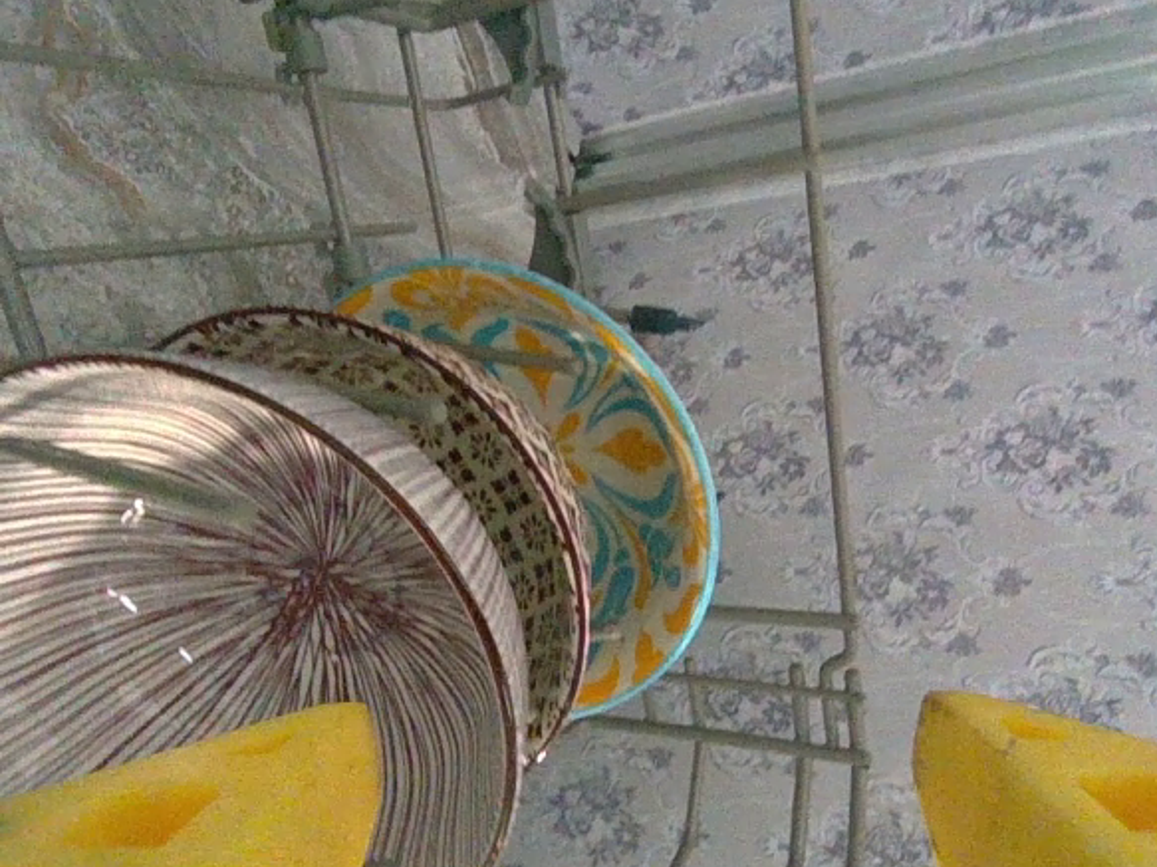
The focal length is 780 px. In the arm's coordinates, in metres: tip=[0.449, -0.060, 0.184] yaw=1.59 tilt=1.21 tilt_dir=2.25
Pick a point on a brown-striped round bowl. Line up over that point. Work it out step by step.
Brown-striped round bowl: at (221, 600)
Spot straight below the gripper: (58, 686)
Error right in the image ≈ 0.023 m
Error up in the image ≈ 0.016 m
Image right, in the arm's axes = (cos(yaw), sin(yaw)) = (cos(1.59), sin(1.59)) = (-0.019, 1.000)
Image up, in the arm's axes = (-sin(yaw), cos(yaw)) = (-1.000, -0.019)
Move = error right * image right + error up * image up = 0.023 * (-0.019, 1.000) + 0.016 * (-1.000, -0.019) = (-0.016, 0.023) m
New position = tip + move = (0.449, -0.060) + (-0.016, 0.023) = (0.433, -0.037) m
Length of the move = sqrt((-0.016)^2 + 0.023^2) = 0.028 m
Already lined up (within 0.02 m)? 0.028 >= 0.02, so no
